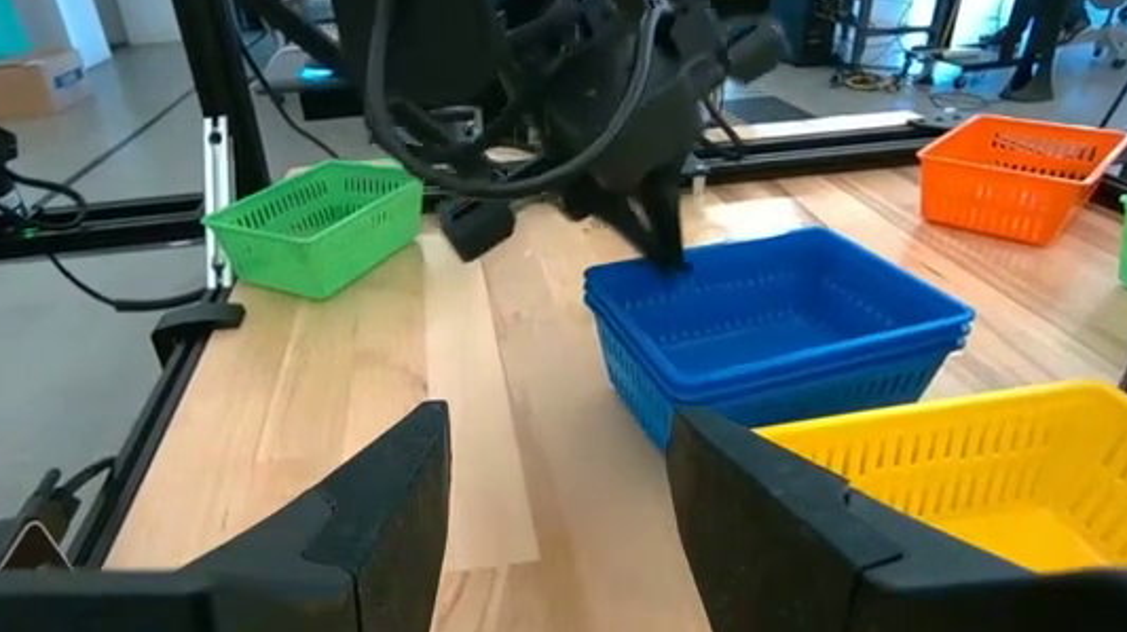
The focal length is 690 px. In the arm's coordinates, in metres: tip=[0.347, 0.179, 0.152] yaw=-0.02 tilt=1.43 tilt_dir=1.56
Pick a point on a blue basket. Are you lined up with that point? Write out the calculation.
Blue basket: pixel (791, 303)
Where the gripper would land if lowered straight down: below the picture
Gap right in the picture ≈ 0.152 m
Gap up in the picture ≈ 0.278 m
Picture right, in the arm's axes = (cos(yaw), sin(yaw)) = (cos(-0.02), sin(-0.02)) = (1.000, -0.020)
Picture up, in the arm's axes = (-sin(yaw), cos(yaw)) = (0.020, 1.000)
Move = gap right × picture right + gap up × picture up = 0.152 × (1.000, -0.020) + 0.278 × (0.020, 1.000) = (0.158, 0.275) m
Goal = tip + move = (0.347, 0.179) + (0.158, 0.275) = (0.505, 0.454) m
Length of the move = √(0.158² + 0.275²) = 0.317 m
Lined up (within 0.02 m)? 0.317 ≥ 0.02, so no
